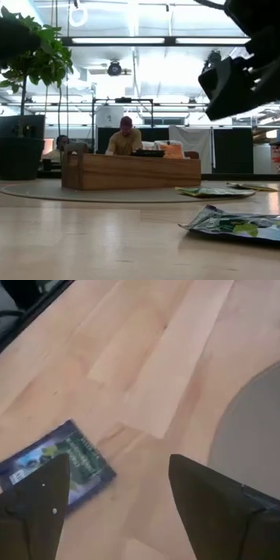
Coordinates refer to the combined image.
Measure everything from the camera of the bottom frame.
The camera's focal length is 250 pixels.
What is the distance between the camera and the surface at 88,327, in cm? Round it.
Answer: about 29 centimetres
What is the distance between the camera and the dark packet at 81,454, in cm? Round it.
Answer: about 19 centimetres
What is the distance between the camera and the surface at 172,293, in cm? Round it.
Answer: about 33 centimetres
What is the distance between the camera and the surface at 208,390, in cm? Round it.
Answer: about 24 centimetres
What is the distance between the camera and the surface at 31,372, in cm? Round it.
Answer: about 24 centimetres
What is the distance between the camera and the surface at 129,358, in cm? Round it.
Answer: about 26 centimetres
